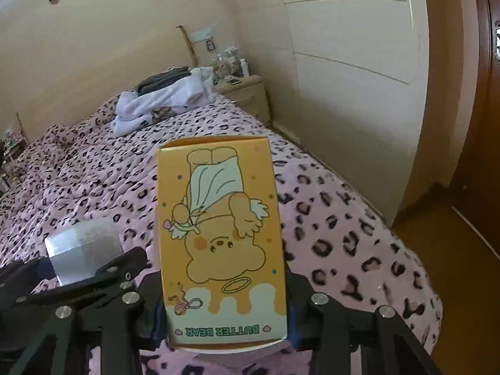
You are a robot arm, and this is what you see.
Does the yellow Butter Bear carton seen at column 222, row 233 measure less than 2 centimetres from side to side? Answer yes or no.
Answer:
No.
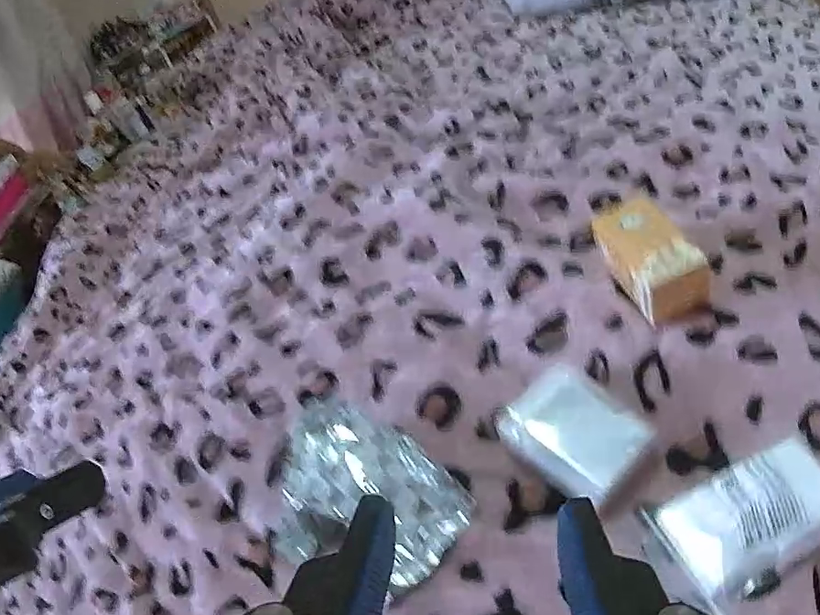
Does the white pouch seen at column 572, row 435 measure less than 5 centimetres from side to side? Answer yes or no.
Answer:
No.
